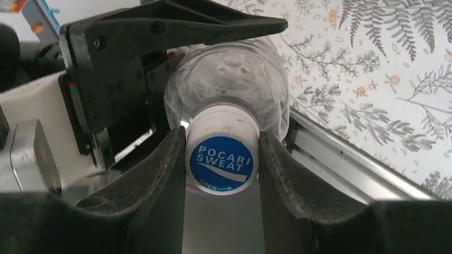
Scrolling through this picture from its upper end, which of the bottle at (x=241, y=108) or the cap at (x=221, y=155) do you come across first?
The bottle
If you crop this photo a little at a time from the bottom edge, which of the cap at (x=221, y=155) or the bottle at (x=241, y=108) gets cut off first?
The cap
